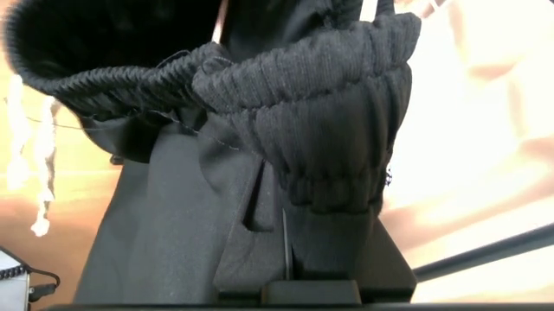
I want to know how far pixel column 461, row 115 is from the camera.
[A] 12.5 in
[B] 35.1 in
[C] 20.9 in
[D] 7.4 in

C

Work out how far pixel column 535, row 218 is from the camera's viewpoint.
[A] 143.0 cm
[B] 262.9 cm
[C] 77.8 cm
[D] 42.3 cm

D

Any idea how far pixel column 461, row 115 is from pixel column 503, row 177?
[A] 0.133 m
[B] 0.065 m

A

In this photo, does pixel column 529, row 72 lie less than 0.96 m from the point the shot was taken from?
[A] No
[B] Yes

B

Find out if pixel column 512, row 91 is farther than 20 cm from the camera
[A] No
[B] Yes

B

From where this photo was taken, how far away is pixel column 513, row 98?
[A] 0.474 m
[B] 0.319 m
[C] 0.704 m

A

